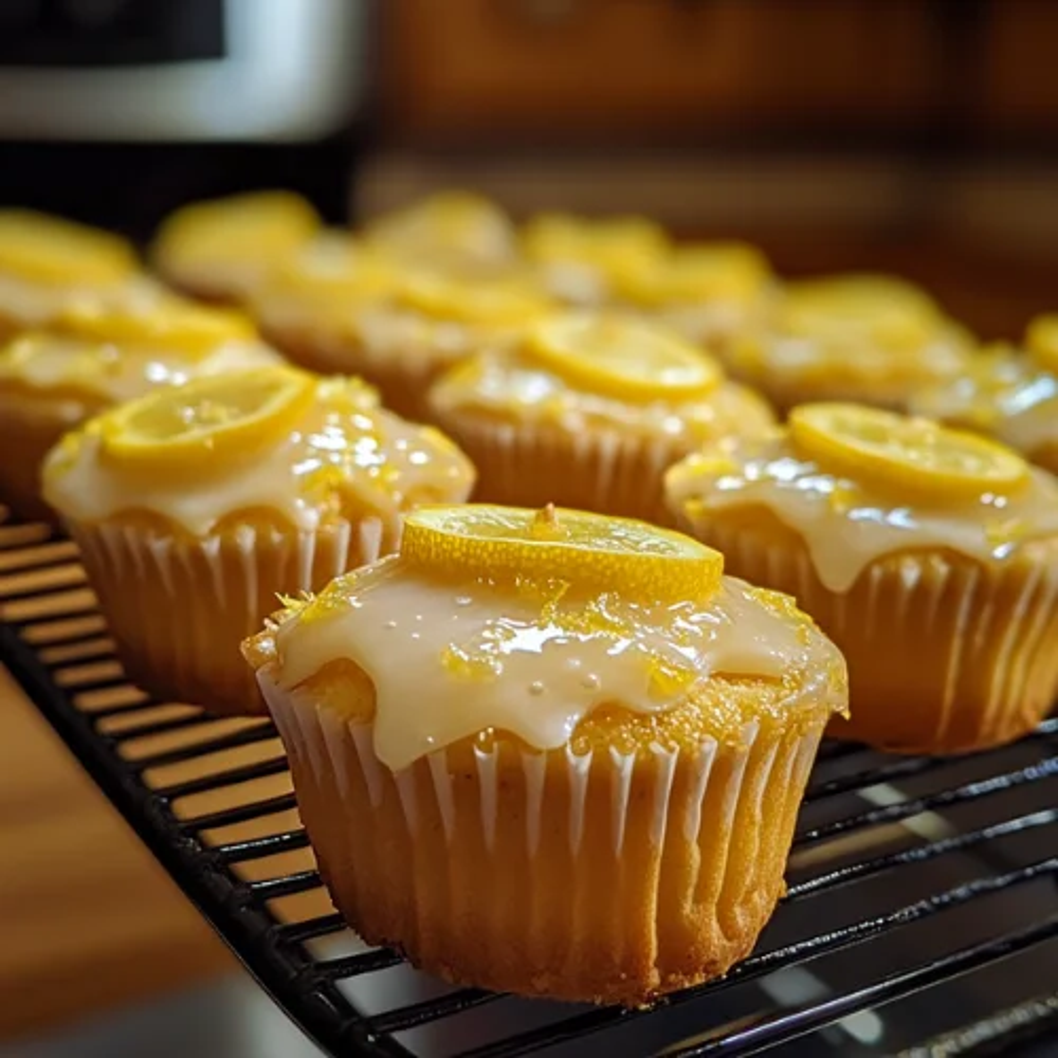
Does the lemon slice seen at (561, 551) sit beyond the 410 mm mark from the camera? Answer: No.
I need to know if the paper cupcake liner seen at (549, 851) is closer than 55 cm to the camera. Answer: Yes.
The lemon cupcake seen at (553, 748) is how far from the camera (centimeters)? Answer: The camera is 27.4 cm from the lemon cupcake seen at (553, 748).
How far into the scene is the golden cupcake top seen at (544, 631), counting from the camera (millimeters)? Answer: I'd say 280 mm.
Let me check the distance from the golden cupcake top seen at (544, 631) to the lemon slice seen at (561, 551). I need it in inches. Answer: It's about 0.4 in.
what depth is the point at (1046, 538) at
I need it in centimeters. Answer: It's roughly 34.8 cm from the lens.
